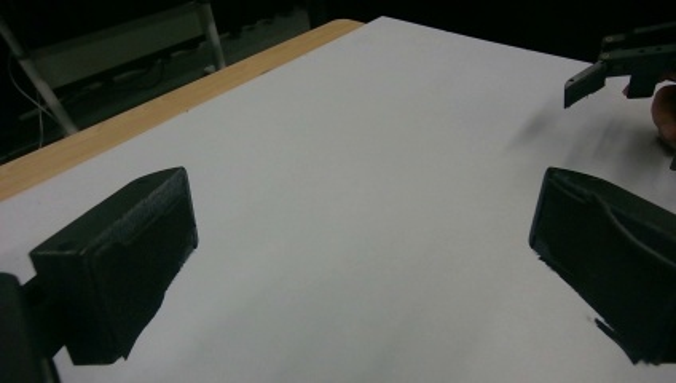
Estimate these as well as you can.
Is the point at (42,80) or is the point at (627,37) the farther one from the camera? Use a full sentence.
Of the two, the point at (42,80) and the point at (627,37), the farther is the point at (42,80).
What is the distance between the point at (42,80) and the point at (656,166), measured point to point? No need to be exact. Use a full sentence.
Going straight from the point at (42,80) to the point at (656,166) covers 181cm.
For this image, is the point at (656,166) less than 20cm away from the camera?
no
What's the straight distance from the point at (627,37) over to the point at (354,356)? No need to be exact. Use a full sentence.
A straight line from the point at (627,37) to the point at (354,356) would be 34cm long.
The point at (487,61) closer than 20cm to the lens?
no
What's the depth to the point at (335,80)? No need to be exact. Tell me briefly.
The point at (335,80) lies at roughly 45cm from the camera.
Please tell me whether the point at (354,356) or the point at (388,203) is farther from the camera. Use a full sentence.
Between the point at (354,356) and the point at (388,203), the greater distance from the camera belongs to the point at (388,203).
